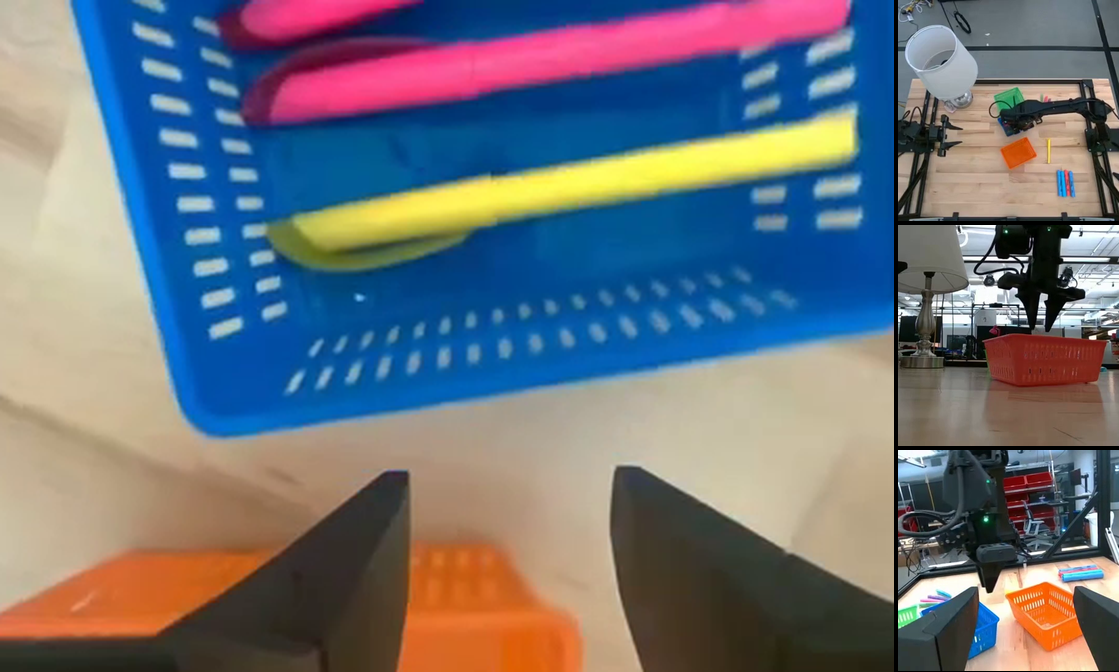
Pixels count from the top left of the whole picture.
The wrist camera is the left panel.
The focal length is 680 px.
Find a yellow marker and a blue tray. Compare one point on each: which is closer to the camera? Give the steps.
Yellow marker: at (583, 187), depth ~ 15.0 cm
Blue tray: at (520, 268), depth ~ 18.8 cm
Depths: 15.0 < 18.8
Answer: yellow marker
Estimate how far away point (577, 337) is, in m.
0.15
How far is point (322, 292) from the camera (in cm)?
19.0
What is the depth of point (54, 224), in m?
0.19
